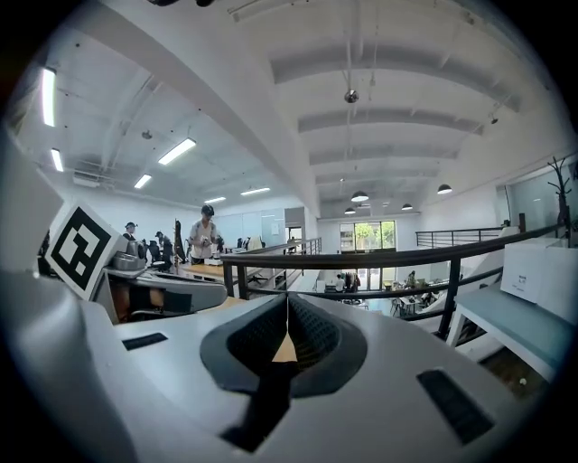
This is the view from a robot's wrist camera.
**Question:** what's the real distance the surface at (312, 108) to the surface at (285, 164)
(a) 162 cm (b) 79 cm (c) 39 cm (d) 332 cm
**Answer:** (a)

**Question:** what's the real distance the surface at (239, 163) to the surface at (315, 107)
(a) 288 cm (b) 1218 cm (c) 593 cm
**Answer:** (a)

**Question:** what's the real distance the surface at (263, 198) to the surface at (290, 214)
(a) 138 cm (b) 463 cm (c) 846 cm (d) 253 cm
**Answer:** (a)

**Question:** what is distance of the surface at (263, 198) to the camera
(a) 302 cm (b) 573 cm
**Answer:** (b)

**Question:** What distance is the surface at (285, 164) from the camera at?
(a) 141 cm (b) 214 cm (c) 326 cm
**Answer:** (b)

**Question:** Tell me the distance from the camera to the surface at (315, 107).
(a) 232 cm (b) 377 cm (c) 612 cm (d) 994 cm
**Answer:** (a)

